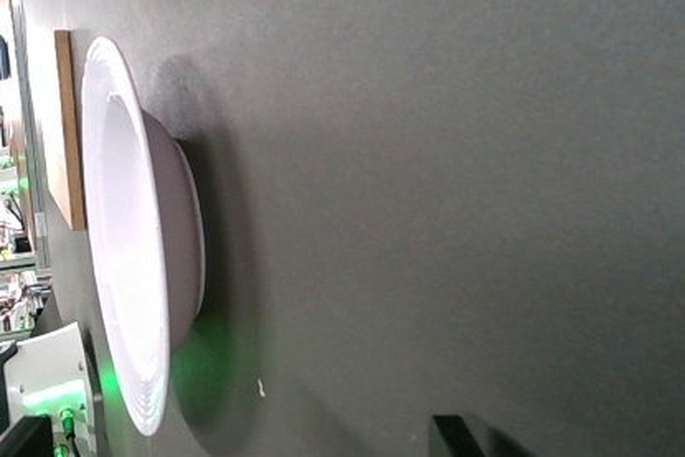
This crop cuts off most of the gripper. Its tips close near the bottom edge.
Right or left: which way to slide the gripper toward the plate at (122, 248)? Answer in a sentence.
I'd say left.

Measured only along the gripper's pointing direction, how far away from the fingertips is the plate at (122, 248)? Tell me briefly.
Roughly 0.261 m ahead of the tips.

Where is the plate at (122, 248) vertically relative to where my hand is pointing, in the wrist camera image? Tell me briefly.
Target offset 0.006 m up.

